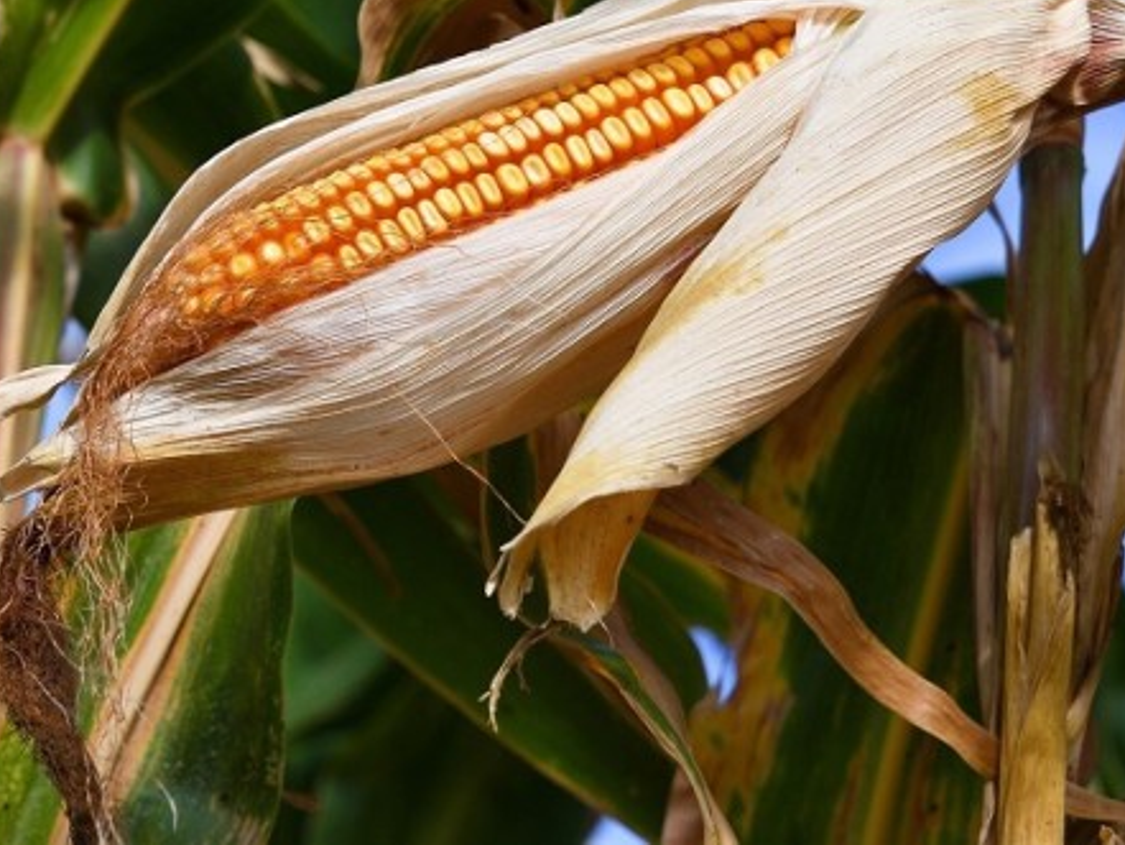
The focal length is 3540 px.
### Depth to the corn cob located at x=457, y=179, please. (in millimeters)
approximately 770 mm

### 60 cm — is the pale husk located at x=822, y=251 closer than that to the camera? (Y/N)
N

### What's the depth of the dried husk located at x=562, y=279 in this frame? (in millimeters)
approximately 763 mm

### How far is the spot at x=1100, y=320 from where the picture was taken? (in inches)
approximately 35.1 in

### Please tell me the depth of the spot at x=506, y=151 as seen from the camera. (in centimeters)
approximately 77.5 cm

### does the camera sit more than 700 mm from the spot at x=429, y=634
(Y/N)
Y

